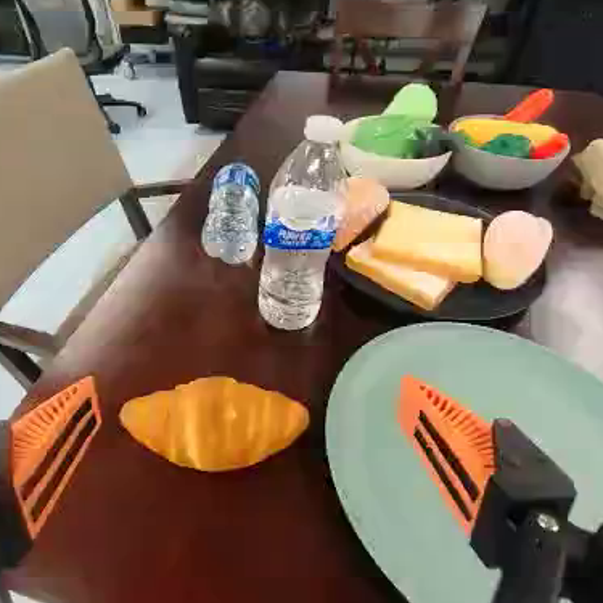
Give me the width of the croissant at pixel (213,423), please. (in cm) Reply in plain English. -> The real-world width of the croissant at pixel (213,423) is close to 6.5 cm.
I'd like the real length of the croissant at pixel (213,423), please. (in cm) Reply in plain English. -> The estimate for the length of the croissant at pixel (213,423) is 13.9 cm.
Using depth, how far is the black plate at pixel (478,301) from the croissant at pixel (213,423)? (in cm) Reply in plain English. -> The straight-line distance between the black plate at pixel (478,301) and the croissant at pixel (213,423) is 31.4 cm.
